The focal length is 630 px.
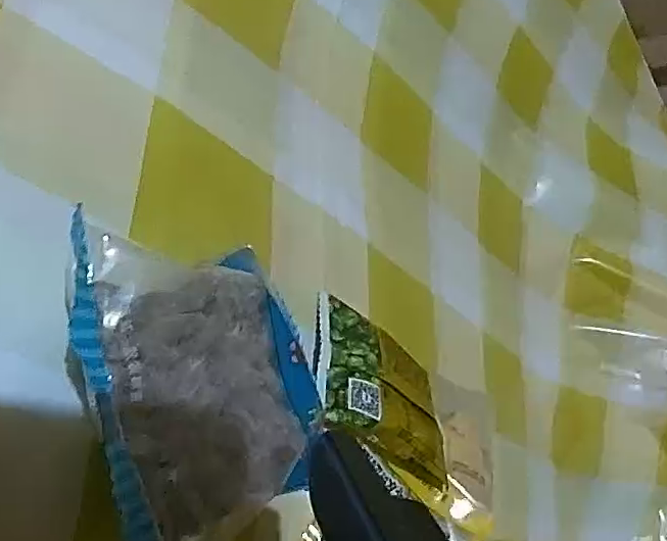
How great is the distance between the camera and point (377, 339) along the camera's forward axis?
227mm

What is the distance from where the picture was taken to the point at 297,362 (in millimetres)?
163

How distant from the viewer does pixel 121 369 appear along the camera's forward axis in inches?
4.74

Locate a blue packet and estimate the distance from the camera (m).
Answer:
(188, 386), 0.133 m

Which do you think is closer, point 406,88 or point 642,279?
point 406,88

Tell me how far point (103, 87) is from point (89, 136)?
0.02 metres

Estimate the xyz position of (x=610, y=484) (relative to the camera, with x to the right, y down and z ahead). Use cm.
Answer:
(21.7, 15.2, 42.2)

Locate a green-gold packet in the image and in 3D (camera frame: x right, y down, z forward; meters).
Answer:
[377, 386], at (0.016, 0.038, 0.209)

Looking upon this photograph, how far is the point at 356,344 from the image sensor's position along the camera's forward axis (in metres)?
0.22

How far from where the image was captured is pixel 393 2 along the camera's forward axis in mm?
330

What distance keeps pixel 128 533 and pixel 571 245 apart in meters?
0.41

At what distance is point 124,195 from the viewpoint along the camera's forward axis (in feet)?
0.55

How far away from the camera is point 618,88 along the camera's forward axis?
19.92 inches

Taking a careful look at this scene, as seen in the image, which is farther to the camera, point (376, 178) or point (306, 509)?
point (376, 178)

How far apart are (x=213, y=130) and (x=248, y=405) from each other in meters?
0.11

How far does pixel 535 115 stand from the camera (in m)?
0.44

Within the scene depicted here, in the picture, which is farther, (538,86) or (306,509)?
(538,86)

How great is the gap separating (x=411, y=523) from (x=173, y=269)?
77mm

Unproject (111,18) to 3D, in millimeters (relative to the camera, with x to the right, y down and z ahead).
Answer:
(-70, -85, 188)
